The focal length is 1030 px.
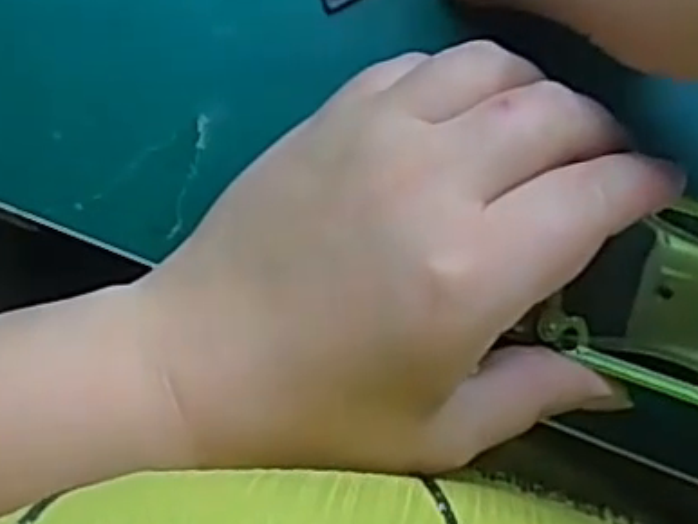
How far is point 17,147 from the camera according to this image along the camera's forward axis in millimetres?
289

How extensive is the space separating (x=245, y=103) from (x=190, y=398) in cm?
9.5

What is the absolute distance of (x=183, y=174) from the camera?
0.30 meters

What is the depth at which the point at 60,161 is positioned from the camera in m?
0.29

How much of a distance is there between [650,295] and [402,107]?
0.360ft

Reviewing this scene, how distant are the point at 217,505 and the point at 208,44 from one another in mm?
144

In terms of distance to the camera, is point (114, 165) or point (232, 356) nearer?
point (232, 356)

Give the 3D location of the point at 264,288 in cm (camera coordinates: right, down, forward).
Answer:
(-2.0, 0.6, 24.9)

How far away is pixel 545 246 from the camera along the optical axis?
240mm

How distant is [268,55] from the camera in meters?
0.30

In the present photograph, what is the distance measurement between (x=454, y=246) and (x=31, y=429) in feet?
0.35

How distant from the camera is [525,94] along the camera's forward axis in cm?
25.1

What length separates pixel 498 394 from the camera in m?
0.27

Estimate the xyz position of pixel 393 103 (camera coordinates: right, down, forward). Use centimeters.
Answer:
(1.1, -3.9, 25.6)

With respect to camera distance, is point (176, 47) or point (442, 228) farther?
point (176, 47)

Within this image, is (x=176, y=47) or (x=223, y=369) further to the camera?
(x=176, y=47)

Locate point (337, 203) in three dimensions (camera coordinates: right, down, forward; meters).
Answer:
(-0.003, -0.014, 0.247)

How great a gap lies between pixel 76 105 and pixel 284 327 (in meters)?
0.10

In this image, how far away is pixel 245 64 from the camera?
299 mm

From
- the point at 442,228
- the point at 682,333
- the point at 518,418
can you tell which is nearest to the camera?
the point at 442,228

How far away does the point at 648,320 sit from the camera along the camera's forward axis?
317 millimetres

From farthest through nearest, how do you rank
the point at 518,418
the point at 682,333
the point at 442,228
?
the point at 682,333 > the point at 518,418 > the point at 442,228

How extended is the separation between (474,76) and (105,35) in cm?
11.0
